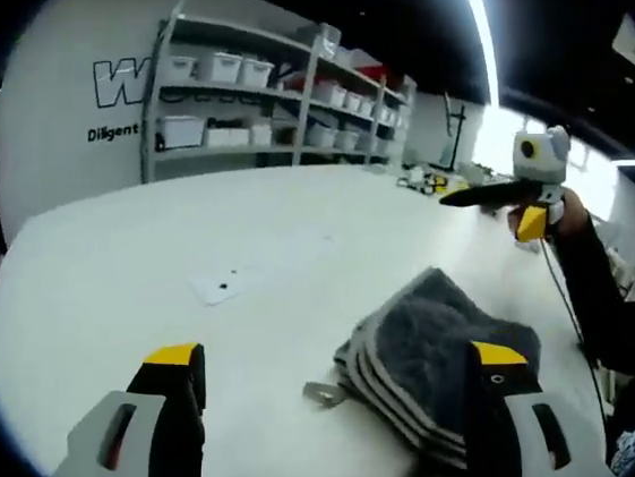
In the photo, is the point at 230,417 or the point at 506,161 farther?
the point at 506,161

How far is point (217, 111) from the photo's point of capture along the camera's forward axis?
2164 millimetres

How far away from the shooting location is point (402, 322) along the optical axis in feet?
0.602

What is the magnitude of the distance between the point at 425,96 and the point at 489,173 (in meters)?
2.698

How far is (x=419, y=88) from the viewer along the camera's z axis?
182.52 inches

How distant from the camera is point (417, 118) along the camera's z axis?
15.982 feet

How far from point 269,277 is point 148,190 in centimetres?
54.3

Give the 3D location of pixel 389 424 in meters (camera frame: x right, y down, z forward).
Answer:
(0.057, 0.153, 0.148)

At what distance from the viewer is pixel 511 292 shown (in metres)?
0.347

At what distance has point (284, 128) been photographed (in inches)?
112.30

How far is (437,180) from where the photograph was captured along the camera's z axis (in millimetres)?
1208

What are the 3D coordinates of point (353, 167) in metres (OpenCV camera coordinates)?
(0.213, -0.427, 1.382)

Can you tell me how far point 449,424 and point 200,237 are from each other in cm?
42.0

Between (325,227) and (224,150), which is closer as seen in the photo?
(325,227)

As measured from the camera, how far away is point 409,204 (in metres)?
0.779

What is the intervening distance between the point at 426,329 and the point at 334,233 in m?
0.311

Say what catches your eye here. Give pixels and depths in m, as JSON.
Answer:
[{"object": "white worktop", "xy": [136, 277], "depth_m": 0.258}, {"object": "folded grey towel", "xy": [437, 361], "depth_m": 0.154}]

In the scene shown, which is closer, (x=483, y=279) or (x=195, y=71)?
(x=483, y=279)
